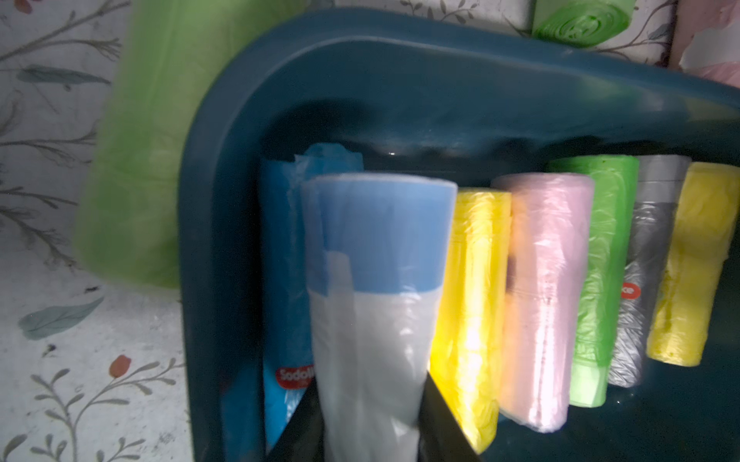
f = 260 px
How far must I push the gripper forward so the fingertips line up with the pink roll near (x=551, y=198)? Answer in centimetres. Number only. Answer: 5.7
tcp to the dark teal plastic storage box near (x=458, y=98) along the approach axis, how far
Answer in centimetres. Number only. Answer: 5.5
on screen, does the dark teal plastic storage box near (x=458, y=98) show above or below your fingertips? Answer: above
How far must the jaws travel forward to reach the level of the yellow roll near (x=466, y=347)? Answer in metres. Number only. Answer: 0.027
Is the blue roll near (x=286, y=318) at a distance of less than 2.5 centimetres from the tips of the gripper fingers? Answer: no
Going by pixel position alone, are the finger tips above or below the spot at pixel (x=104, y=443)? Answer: above
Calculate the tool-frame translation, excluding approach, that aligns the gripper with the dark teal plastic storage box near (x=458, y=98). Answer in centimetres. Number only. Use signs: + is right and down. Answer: (3.6, -8.5)
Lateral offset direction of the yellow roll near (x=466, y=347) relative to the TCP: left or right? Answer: right
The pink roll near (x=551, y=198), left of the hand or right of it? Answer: right
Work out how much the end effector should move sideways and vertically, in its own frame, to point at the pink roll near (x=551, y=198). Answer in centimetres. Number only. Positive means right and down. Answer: (8.8, -4.4)
